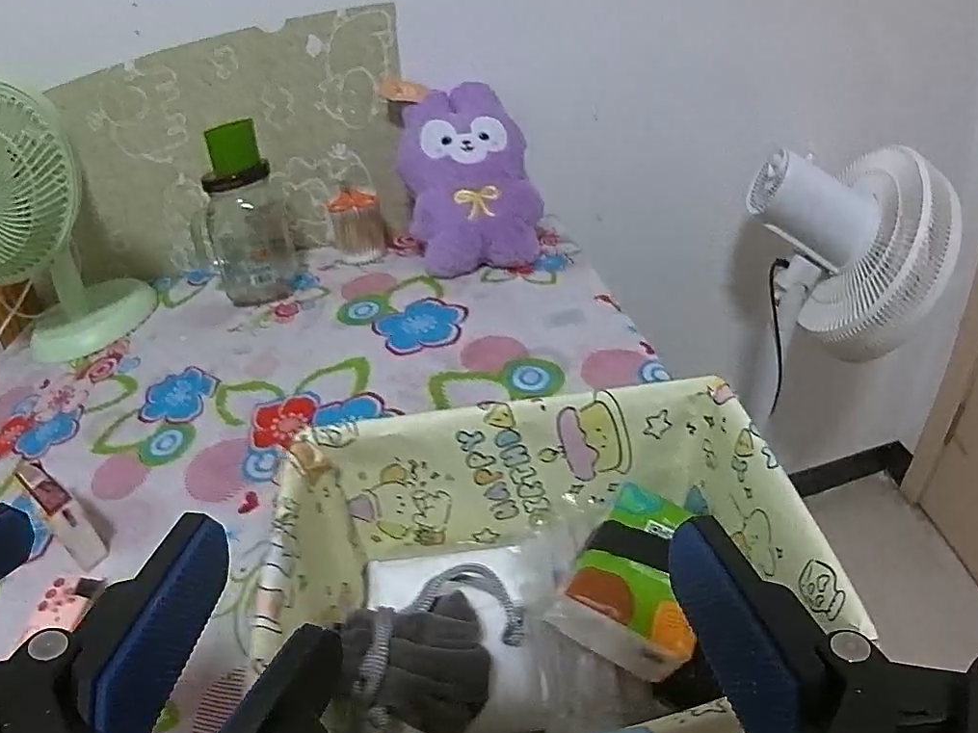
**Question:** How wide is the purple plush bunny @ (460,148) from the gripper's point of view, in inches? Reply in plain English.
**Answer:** Side to side, the width of the purple plush bunny @ (460,148) is about 4.8 inches.

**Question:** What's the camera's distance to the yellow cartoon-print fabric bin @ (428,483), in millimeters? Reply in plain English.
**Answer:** The yellow cartoon-print fabric bin @ (428,483) appears at a camera distance of 258 millimeters.

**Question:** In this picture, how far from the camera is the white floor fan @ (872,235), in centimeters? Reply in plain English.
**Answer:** The range from the camera to the white floor fan @ (872,235) is 55.5 centimeters.

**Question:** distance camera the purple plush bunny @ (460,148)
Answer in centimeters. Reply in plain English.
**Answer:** The distance between the lens and the purple plush bunny @ (460,148) is 57.5 centimeters.

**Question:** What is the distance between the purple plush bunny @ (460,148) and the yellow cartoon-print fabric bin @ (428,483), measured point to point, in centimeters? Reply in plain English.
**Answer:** The purple plush bunny @ (460,148) and the yellow cartoon-print fabric bin @ (428,483) are 41.5 centimeters apart.

